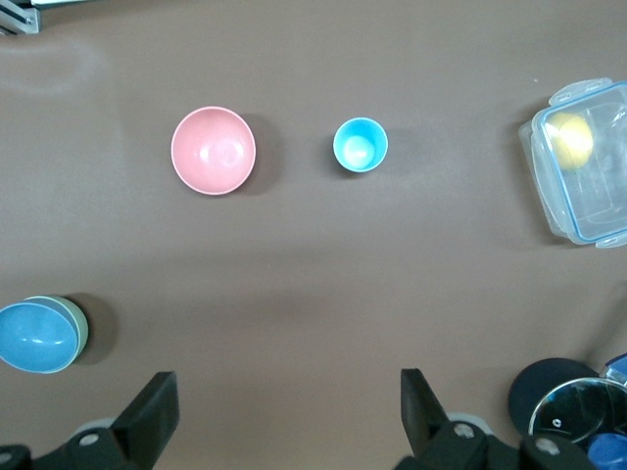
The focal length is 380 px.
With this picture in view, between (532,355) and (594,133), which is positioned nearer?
(594,133)

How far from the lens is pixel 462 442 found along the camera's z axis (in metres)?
0.099

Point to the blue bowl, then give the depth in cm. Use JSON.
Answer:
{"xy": [37, 338], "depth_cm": 66.0}

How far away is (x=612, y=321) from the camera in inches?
23.93

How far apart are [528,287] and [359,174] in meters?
0.332

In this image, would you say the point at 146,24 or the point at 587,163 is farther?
the point at 146,24

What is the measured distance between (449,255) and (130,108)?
0.591 meters

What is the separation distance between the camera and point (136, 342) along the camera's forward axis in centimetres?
68.4

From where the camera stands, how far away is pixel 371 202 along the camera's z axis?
2.045 ft

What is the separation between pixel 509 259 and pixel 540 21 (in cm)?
37.1

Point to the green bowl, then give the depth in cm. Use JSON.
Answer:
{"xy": [79, 319], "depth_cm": 64.8}

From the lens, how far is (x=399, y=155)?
61.2 cm

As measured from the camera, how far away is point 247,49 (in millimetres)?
617

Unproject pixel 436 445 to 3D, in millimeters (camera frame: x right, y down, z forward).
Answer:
(32, 56, 100)

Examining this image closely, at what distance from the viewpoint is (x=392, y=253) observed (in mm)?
628

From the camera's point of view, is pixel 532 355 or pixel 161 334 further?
pixel 161 334

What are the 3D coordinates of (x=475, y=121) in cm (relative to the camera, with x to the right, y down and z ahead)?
(25.3, -18.2, 59.7)

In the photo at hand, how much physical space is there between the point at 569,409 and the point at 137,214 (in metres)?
0.757

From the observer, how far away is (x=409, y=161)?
2.007ft
